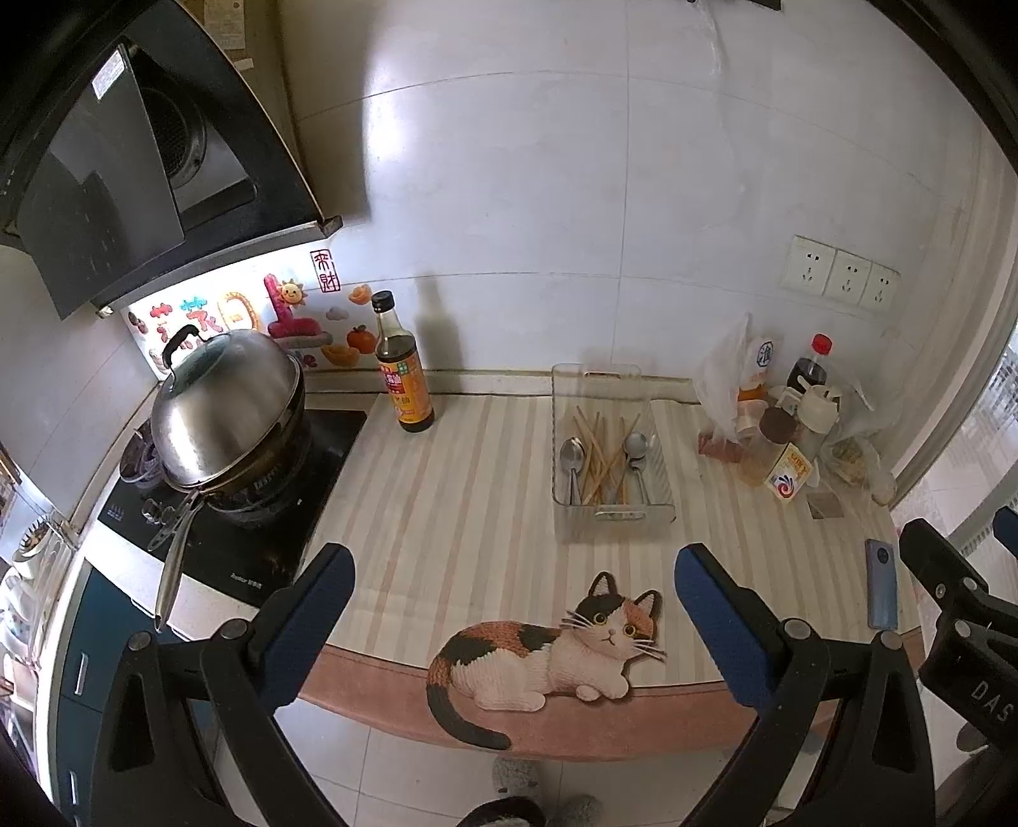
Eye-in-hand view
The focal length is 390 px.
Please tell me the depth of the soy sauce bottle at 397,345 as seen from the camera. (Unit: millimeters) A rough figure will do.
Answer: Around 543 mm.
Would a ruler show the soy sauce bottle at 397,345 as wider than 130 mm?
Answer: Nope.
